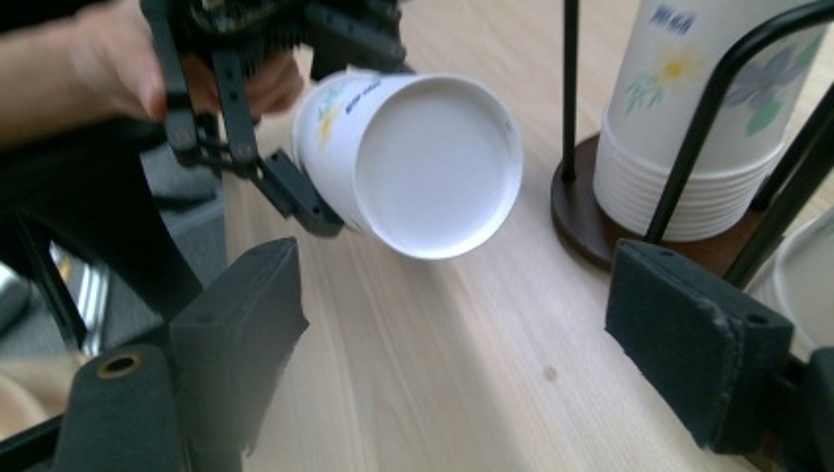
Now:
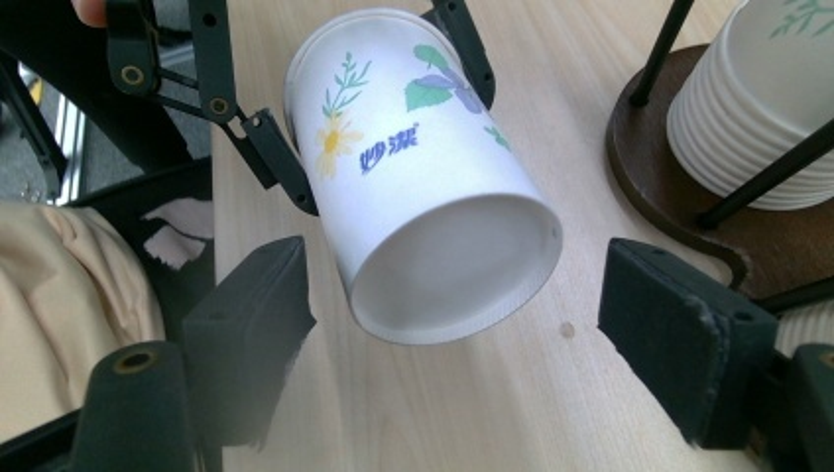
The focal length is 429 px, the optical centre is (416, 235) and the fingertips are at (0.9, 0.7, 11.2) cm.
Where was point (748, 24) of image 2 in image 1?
[614, 111]
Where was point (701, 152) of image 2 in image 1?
[621, 204]
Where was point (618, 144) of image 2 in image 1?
[560, 211]
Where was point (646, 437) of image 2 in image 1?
[641, 461]
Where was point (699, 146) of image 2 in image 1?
[617, 200]
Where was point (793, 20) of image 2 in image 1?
[633, 101]
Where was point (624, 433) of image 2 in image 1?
[620, 460]
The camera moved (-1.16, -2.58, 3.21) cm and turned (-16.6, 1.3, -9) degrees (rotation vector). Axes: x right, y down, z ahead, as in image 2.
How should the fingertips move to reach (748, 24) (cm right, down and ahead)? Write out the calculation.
Match in image 1: (614, 111)
Lens distortion: small
With the camera's turn undone = (614, 111) rotated by (16.6, -1.3, 9) degrees = (656, 1)
Disparity in x = 656 - 748 = -92 px
Pixels from centre = 656 - 416 = 240 px
Depth = (focal length · move right - pixels from centre · move ahead) / disparity = (429 · (-1.16) - 240 · 3.21) / (-92) = (-497.64 - 770.4) / (-92) = -1268.04 / (-92) = 13.8 cm
Right of the camera ≈ 10.8 cm
Down from the camera ≈ -6.9 cm
Offset = (right, down, depth) - fingertips = (10.8, -6.9, 13.8) - (0.9, 0.7, 11.2) = (9.9, -7.6, 2.6) cm
Would closing now pinch that exact spot? no
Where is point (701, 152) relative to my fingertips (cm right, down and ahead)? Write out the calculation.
Match in image 1: (621, 204)
Lens distortion: small
With the camera's turn undone = (621, 204) rotated by (16.6, -1.3, 9) degrees = (632, 109)
Disparity in x = 632 - 701 = -69 px
Pixels from centre = 632 - 416 = 216 px
Depth = (focal length · move right - pixels from centre · move ahead) / disparity = (429 · (-1.16) - 216 · 3.21) / (-69) = (-497.64 - 693.36) / (-69) = -1191 / (-69) = 17.3 cm
Right of the camera = (x - centre x) · depth / focal length = (701 - 416) · 17.3 / 429 = 11.5 cm
Down from the camera = (y - centre y) · depth / focal length = (152 - 235) · 17.3 / 429 = -3.3 cm
Offset = (right, down, depth) - fingertips = (11.5, -3.3, 17.3) - (0.9, 0.7, 11.2) = (10.6, -4.0, 6.1) cm
Would closing now pinch that exact spot? no
